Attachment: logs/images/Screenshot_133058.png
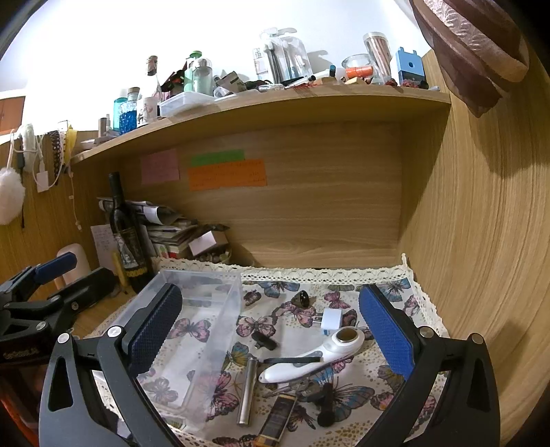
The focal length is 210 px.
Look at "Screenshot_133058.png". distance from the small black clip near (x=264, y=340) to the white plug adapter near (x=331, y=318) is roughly 10.7 centimeters
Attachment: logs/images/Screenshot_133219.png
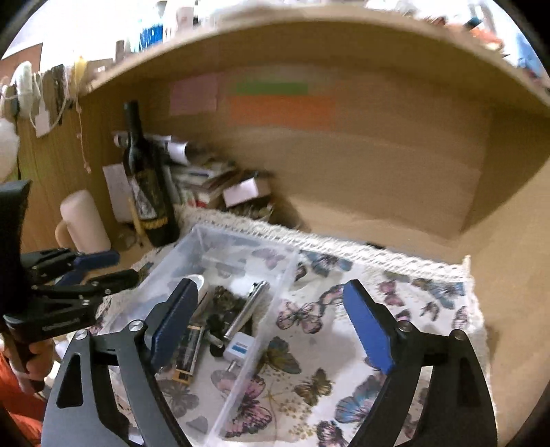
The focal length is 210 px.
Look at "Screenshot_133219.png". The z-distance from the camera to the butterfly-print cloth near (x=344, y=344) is 23.1 centimeters.
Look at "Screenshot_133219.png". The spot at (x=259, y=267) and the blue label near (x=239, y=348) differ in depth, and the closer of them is the blue label near (x=239, y=348).
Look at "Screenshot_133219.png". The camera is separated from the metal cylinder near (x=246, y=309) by 26.2 centimeters.
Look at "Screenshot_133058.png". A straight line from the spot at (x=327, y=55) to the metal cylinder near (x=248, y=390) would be 64.7 centimeters long.
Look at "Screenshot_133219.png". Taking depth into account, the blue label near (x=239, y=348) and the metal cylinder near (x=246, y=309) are 7.0 centimeters apart.
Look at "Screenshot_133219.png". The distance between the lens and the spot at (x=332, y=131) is 33.9 centimeters.
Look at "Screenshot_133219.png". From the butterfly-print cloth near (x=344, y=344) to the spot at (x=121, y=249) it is 47.0 centimeters.
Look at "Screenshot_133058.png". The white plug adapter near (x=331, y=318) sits 28.9 centimeters from the camera.
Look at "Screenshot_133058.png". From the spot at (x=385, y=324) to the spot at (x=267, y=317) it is 29.8 centimeters.
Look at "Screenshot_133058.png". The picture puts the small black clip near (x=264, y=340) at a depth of 28.9 centimeters.
